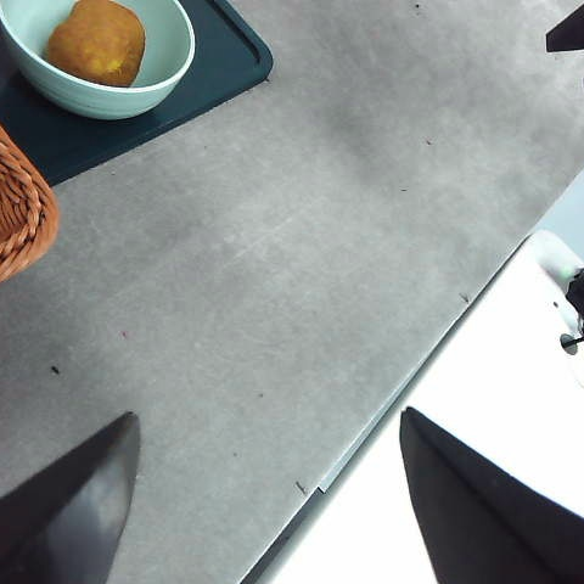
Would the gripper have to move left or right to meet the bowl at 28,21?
left

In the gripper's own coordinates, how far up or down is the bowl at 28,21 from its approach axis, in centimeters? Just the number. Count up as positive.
11.1

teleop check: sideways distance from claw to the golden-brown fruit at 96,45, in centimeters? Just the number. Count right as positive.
-11.1

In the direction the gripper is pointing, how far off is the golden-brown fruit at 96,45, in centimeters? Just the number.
27.5

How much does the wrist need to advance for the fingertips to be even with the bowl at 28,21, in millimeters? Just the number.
300

